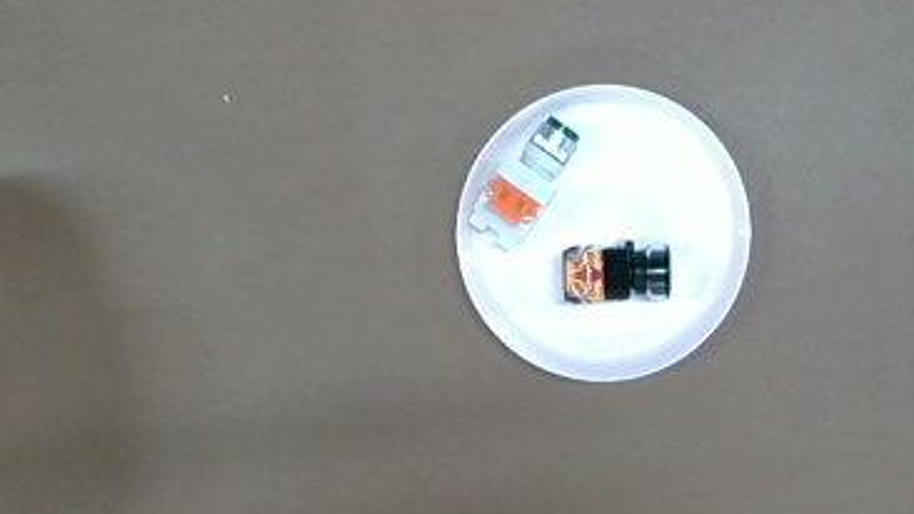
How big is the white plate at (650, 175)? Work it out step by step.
Real size ≈ 18.4 cm
Edge pixels: (604, 86), (604, 380)
Size in pixels = 380 − 86 = 294 px
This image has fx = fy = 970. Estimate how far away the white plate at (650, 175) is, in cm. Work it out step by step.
Depth = focal length × real size ÷ size in pixels = 970 × 18.4 ÷ 294 = 60.7 cm
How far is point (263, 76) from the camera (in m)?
0.62
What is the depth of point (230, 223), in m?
0.63
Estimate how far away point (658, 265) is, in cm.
61.0
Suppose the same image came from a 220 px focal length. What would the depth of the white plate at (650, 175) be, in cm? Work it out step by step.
Depth = focal length × real size ÷ size in pixels = 220 × 18.4 ÷ 294 = 13.8 cm
